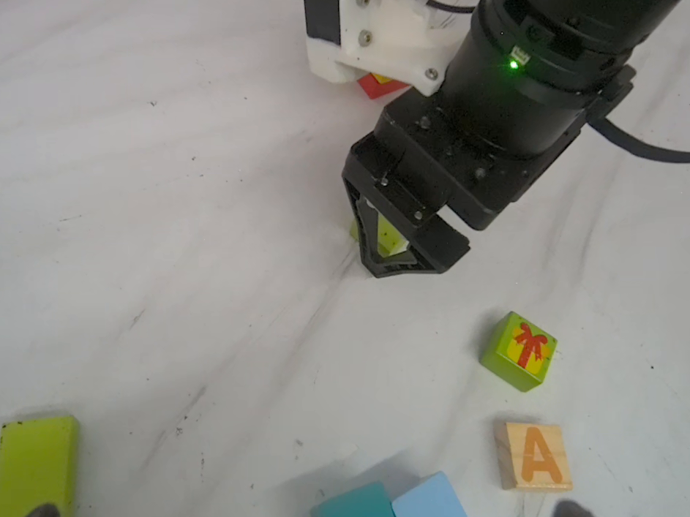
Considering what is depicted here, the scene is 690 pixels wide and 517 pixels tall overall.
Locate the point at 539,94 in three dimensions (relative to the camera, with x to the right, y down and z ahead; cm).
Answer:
(7.2, -5.7, 19.0)

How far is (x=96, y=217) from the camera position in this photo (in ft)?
0.925

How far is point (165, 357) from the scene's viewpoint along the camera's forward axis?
0.254 meters

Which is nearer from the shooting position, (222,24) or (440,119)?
(440,119)

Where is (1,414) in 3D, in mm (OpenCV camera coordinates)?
(-165, 70, 225)

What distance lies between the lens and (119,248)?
27.6 centimetres

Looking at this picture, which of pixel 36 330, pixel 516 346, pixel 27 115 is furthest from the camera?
pixel 27 115

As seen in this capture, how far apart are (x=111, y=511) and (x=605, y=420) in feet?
0.864

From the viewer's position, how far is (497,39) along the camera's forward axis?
0.628ft

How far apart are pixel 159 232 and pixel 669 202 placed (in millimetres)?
364

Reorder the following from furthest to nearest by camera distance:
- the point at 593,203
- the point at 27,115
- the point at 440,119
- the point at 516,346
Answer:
1. the point at 593,203
2. the point at 27,115
3. the point at 516,346
4. the point at 440,119

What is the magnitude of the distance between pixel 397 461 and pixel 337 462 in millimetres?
31

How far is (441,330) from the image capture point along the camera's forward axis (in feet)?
0.967

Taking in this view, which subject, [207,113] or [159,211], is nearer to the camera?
[159,211]

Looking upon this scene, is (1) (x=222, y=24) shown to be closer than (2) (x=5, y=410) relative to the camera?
No

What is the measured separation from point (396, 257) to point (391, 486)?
0.358 feet

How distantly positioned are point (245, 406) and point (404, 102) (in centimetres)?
15.9

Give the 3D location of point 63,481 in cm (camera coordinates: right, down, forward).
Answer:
(-12.2, 9.0, 20.6)

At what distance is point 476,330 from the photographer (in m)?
0.300

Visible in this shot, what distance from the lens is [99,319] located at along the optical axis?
0.255 m

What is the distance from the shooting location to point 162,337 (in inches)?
10.17

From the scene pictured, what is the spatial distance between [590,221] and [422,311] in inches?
5.84

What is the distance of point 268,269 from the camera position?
0.290m
